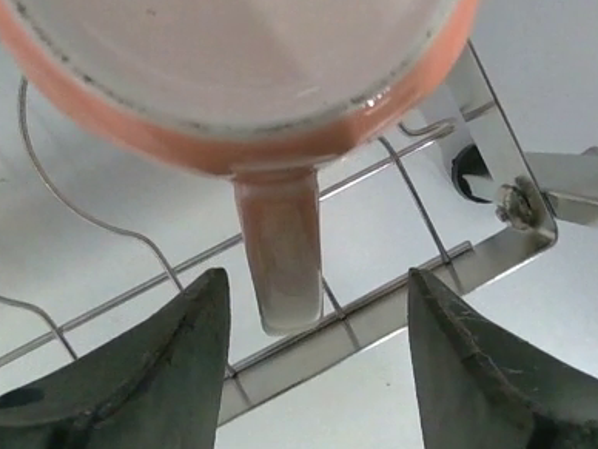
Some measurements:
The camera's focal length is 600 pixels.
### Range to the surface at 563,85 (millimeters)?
228

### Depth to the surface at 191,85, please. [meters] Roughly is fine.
0.08

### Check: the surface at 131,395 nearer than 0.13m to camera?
yes

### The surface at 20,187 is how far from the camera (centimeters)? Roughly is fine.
22

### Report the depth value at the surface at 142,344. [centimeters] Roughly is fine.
10

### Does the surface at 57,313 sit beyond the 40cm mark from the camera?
no

